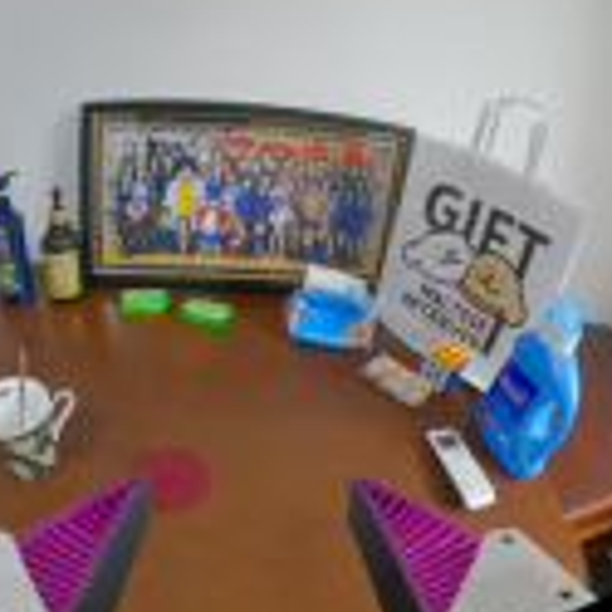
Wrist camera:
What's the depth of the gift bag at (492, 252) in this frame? 60.9 cm.
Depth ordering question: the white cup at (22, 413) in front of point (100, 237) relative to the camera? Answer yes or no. Yes.
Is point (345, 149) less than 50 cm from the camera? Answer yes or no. No.
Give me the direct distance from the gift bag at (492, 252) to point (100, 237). 67.8 cm.
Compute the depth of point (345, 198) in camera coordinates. 80.7 cm.
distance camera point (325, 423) 56.6 cm.
